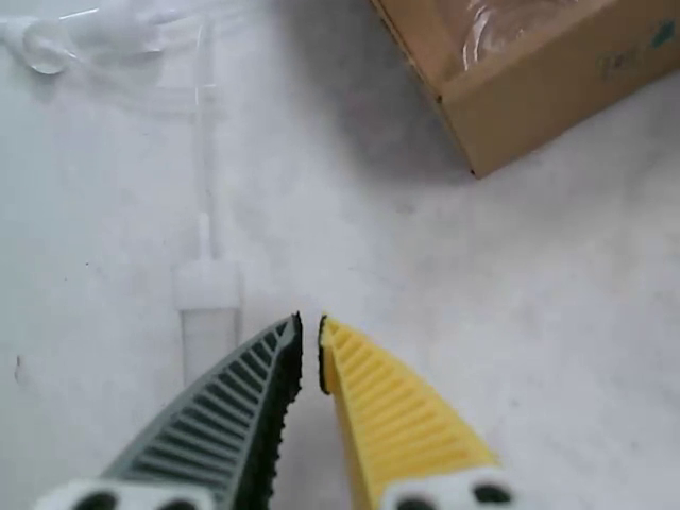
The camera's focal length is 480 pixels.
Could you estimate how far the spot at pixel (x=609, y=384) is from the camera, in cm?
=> I'd say 12.9 centimeters.
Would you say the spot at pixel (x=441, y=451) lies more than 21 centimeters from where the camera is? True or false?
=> false
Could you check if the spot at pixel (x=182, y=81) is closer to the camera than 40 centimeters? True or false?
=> true
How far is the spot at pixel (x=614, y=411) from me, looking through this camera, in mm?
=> It's roughly 127 millimeters from the lens.
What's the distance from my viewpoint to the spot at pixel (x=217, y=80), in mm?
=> I'd say 211 millimeters.
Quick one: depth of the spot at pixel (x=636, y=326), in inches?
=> Close to 5.1 inches.
